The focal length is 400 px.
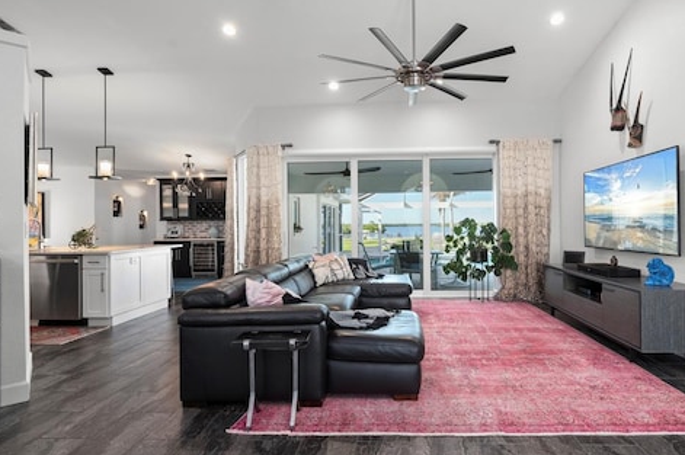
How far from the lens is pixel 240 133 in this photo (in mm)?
7151

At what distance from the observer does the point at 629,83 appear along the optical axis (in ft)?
13.2

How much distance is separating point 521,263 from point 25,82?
5.89 m

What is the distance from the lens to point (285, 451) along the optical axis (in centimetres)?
221

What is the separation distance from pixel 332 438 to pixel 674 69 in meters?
4.19

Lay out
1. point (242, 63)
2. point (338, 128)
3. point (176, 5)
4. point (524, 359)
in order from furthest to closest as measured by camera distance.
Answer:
1. point (338, 128)
2. point (242, 63)
3. point (176, 5)
4. point (524, 359)

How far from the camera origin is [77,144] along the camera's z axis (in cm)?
848

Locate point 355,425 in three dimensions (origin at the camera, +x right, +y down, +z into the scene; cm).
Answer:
(9, 116, 243)

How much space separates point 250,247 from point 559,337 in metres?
4.58

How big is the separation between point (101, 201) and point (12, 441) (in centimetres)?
892

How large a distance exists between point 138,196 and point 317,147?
6.28 meters

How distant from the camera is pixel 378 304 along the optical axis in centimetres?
485

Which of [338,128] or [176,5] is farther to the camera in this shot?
[338,128]

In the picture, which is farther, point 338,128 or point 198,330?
point 338,128

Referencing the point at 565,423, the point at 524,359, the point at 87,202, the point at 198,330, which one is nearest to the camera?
the point at 565,423

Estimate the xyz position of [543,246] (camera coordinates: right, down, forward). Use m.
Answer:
(3.07, 0.28, 5.82)

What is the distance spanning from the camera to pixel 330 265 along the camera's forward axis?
17.6 feet

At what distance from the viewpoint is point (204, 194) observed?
10.3 metres

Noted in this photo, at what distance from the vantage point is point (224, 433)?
2446 millimetres

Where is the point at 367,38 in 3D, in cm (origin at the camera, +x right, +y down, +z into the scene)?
(31, -224, 464)

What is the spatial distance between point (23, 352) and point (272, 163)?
4124 mm

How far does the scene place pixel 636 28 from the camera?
12.7ft

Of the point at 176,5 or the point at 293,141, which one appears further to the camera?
the point at 293,141
